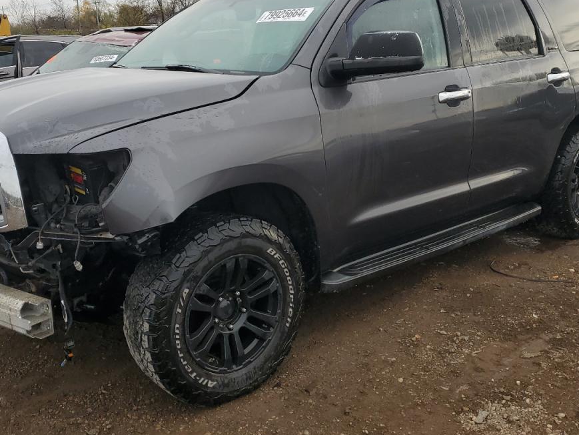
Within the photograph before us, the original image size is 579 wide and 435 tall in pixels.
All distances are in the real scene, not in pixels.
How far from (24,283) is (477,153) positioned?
2.64 m

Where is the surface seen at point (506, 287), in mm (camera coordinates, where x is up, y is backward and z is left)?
(-451, -4170, -1415)

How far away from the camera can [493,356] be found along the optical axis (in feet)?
10.9

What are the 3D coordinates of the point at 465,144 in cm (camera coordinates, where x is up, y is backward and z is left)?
(43, -375, -104)

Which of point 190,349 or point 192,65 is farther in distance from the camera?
point 192,65

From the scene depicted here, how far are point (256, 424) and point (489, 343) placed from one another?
1.40 m

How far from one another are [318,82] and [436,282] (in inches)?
72.1

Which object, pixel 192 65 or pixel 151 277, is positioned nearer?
pixel 151 277

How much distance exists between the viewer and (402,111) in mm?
3371

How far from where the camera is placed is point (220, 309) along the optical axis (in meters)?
2.81

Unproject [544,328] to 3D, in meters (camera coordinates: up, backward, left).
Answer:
(-0.62, -3.61, -1.43)

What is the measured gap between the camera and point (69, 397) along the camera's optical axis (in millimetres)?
3025

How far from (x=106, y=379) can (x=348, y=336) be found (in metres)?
1.30

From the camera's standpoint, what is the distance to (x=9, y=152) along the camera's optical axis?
2.45 metres

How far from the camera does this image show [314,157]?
3000 mm

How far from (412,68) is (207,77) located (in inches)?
39.5

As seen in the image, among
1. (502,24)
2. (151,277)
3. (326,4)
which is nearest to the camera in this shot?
(151,277)

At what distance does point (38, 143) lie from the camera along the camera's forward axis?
244 cm

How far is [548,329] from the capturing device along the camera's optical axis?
359 centimetres

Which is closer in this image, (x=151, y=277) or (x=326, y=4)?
(x=151, y=277)

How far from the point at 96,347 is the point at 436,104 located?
2.32 metres

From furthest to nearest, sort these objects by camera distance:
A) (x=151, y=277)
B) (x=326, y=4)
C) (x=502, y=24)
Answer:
(x=502, y=24) > (x=326, y=4) > (x=151, y=277)

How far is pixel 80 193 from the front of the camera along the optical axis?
8.43ft
